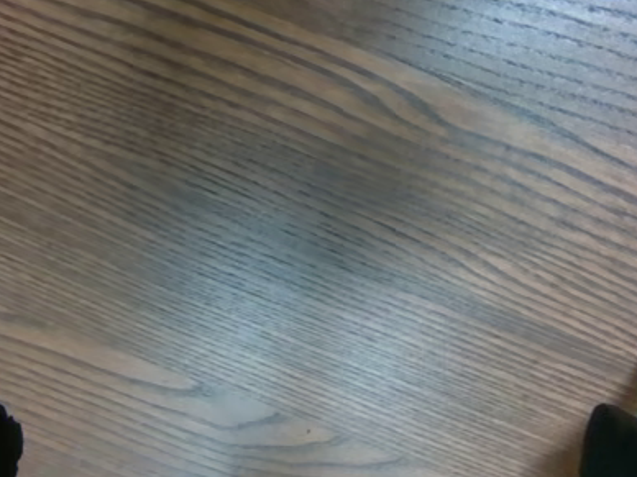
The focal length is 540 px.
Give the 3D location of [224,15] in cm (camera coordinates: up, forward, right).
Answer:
(7.6, 18.1, -3.2)

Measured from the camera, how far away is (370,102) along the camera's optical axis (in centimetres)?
18.7

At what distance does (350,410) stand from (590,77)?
6.32 inches

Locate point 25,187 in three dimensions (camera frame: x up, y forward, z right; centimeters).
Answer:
(2.1, 21.3, -12.1)

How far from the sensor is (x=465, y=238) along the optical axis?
0.202 metres

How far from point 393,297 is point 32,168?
6.08 inches

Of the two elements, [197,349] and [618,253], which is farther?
[197,349]

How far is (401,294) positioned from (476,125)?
0.231 feet

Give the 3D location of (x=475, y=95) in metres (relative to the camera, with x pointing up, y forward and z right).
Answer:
(0.048, 0.183, 0.053)

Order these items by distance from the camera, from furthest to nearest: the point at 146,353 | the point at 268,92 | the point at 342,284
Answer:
the point at 146,353
the point at 342,284
the point at 268,92

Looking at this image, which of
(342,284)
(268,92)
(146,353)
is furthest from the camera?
(146,353)

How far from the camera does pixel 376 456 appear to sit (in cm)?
24.6

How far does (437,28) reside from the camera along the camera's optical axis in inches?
6.93

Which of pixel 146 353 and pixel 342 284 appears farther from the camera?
pixel 146 353

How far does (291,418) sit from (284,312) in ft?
0.185

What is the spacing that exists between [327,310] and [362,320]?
0.015 metres

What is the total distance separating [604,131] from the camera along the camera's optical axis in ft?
0.599

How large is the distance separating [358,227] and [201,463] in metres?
0.148

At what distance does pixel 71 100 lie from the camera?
0.197m

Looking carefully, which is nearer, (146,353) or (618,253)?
(618,253)

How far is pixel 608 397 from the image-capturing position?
0.724 feet

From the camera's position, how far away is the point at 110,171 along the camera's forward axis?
0.678 feet

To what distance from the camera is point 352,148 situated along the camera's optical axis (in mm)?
194
